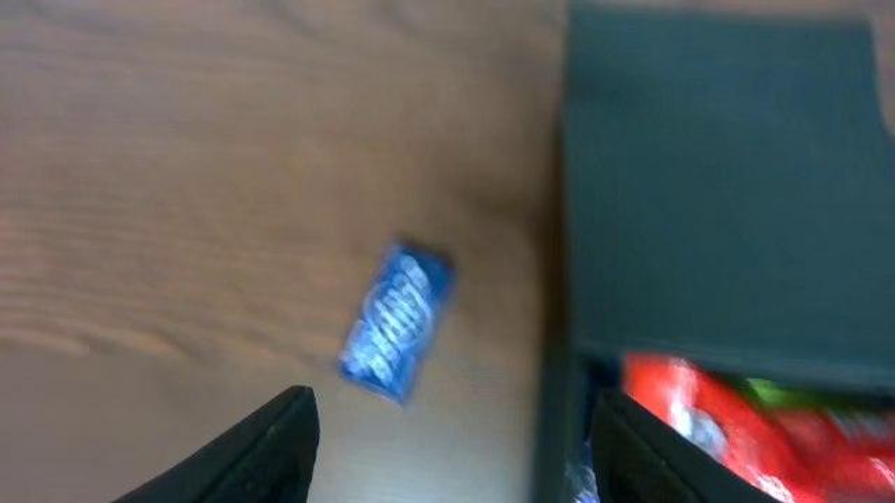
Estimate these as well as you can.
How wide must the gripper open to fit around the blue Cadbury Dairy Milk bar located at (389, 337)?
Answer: 4.1 centimeters
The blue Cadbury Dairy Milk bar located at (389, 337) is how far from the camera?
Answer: 24.1 centimeters
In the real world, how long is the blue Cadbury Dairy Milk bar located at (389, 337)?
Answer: 7.9 centimeters
